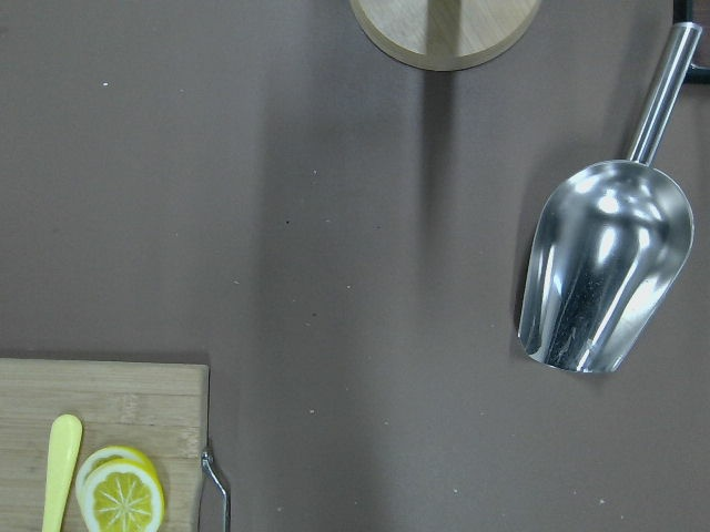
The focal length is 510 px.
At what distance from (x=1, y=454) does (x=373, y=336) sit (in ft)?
0.944

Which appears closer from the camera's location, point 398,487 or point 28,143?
point 398,487

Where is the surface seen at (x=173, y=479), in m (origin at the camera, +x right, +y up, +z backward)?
(-0.131, -0.154, -0.367)

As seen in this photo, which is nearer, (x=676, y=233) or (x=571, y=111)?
(x=676, y=233)

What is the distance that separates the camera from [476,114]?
0.386 metres

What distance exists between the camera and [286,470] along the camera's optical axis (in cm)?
37.9

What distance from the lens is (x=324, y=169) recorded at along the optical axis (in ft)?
1.280

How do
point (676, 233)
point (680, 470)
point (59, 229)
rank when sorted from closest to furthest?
point (676, 233) < point (680, 470) < point (59, 229)

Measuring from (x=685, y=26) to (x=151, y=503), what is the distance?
0.472 m

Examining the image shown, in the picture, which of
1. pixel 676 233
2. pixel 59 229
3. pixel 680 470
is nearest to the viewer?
pixel 676 233

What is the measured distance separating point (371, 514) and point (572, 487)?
0.146 metres

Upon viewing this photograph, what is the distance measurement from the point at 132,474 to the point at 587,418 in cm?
32.2

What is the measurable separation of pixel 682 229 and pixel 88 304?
1.396ft

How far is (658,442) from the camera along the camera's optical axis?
364mm

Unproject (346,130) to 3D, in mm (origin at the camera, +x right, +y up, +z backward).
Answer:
(-7, 102, -391)

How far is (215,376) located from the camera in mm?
386

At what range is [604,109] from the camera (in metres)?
0.380

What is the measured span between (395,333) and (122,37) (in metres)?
0.317

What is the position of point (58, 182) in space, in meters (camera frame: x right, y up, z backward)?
(-0.234, 0.065, -0.403)

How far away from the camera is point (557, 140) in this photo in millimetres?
381

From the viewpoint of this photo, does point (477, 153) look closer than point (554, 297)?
No

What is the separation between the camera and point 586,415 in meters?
0.369

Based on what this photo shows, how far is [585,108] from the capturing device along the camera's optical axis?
0.381 m
